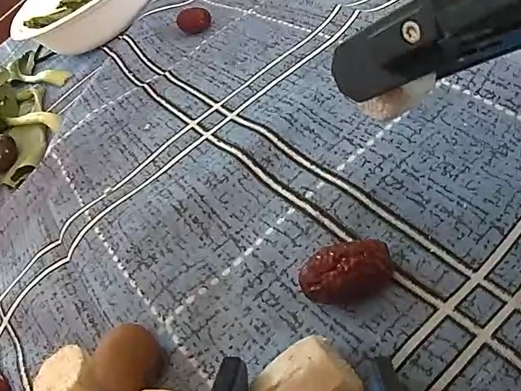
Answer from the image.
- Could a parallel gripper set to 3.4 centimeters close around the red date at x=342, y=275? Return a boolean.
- true
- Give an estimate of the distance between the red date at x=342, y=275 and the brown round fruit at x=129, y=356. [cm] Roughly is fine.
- approx. 8 centimeters
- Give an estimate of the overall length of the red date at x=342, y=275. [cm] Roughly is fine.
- approx. 3 centimeters
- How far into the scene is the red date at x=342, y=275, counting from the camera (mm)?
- approx. 137 millimeters
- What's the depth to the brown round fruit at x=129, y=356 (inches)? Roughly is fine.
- approx. 5 inches
